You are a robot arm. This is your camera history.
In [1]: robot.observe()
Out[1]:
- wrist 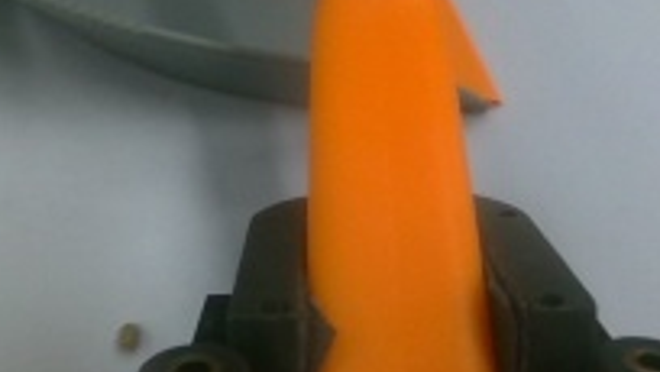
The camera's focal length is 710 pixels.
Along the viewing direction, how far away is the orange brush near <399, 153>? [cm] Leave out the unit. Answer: 8.6
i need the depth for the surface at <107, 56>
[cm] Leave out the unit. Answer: 18.8
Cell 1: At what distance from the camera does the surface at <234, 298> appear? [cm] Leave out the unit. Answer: 7.9
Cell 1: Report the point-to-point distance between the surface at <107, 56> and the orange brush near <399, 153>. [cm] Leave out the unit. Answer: 12.6
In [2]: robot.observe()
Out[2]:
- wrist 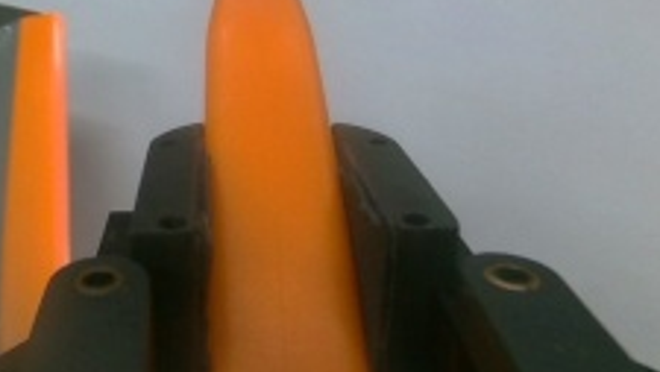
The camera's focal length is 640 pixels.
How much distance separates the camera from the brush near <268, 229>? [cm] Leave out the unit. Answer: 9.0
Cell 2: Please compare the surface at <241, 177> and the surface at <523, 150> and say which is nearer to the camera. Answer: surface at <241, 177>
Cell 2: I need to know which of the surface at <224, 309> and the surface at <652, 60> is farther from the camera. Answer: surface at <652, 60>
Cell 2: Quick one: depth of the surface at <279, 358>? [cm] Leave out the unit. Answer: 7.9
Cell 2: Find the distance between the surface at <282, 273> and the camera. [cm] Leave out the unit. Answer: 8.6
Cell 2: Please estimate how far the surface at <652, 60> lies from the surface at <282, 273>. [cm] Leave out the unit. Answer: 24.2
